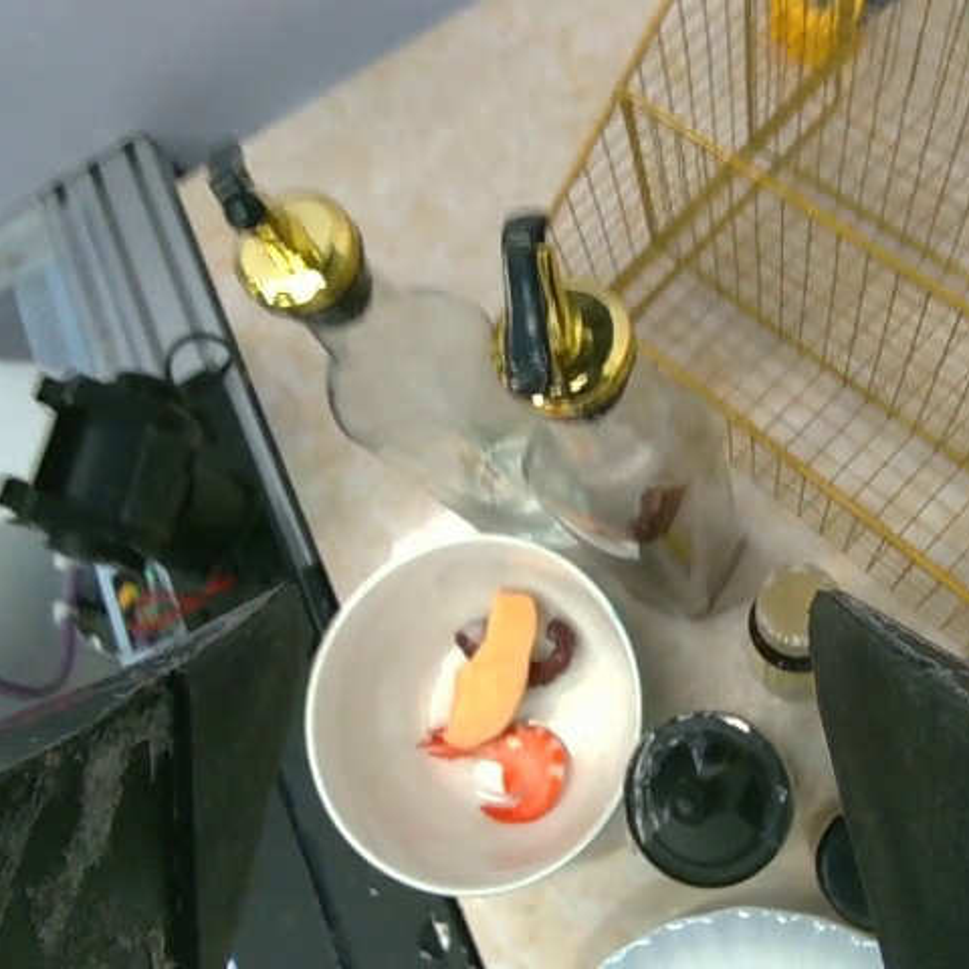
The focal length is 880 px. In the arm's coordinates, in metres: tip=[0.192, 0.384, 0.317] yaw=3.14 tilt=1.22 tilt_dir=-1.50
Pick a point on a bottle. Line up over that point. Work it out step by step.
Bottle: at (628, 473)
Where the gripper would land: (669, 714)
Gap right in the picture ≈ 0.000 m
Gap up in the picture ≈ 0.061 m
Picture right, in the arm's axes = (cos(yaw), sin(yaw)) = (cos(3.14), sin(3.14)) = (-1.000, 0.002)
Picture up, in the arm's axes = (-sin(yaw), cos(yaw)) = (-0.002, -1.000)
Move = gap right · picture right + gap up · picture up = 0.000 · (-1.000, 0.002) + 0.061 · (-0.002, -1.000) = (0.000, -0.061) m
Target = tip + move = (0.192, 0.384) + (0.000, -0.061) = (0.192, 0.323) m
Distance to move = √(0.000² + (-0.061)²) = 0.061 m
Lined up before the move (within 0.02 m)? 0.061 ≥ 0.02, so no
